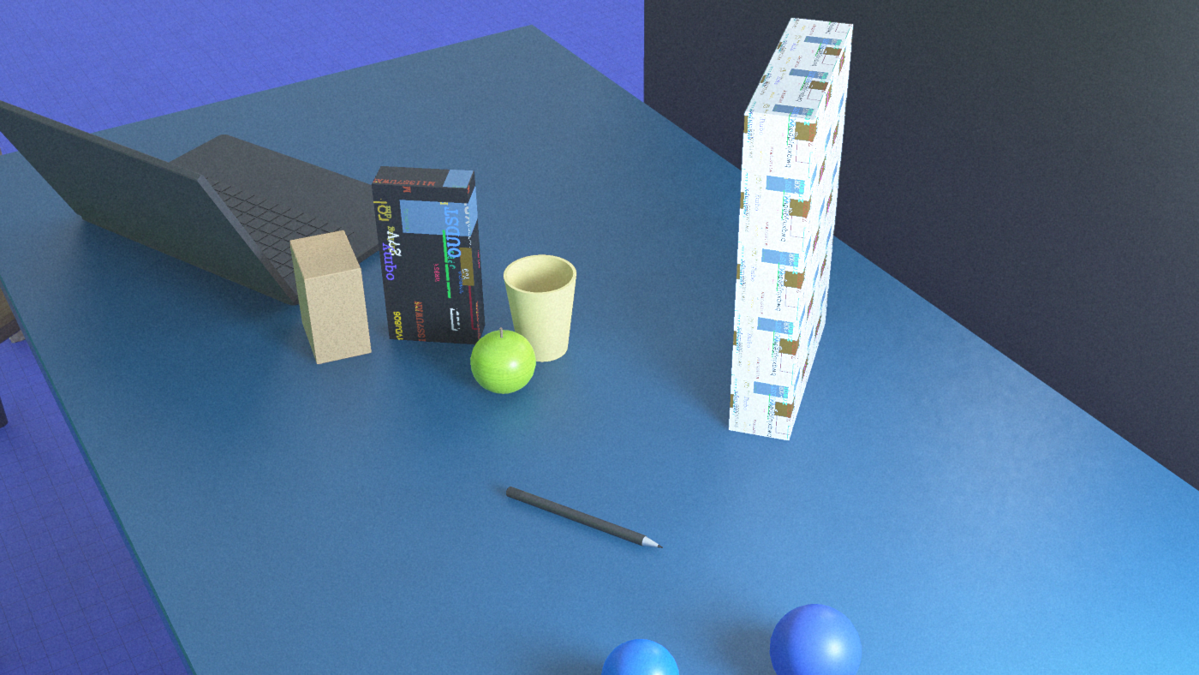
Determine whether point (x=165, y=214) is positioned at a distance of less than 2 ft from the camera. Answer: nope
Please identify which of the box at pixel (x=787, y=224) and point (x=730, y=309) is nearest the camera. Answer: the box at pixel (x=787, y=224)
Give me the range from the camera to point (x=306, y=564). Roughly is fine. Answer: approx. 4 ft
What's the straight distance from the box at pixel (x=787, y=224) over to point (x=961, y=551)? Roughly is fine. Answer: approx. 1 ft
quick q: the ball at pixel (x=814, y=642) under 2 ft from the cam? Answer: nope
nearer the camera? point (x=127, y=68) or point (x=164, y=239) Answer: point (x=164, y=239)
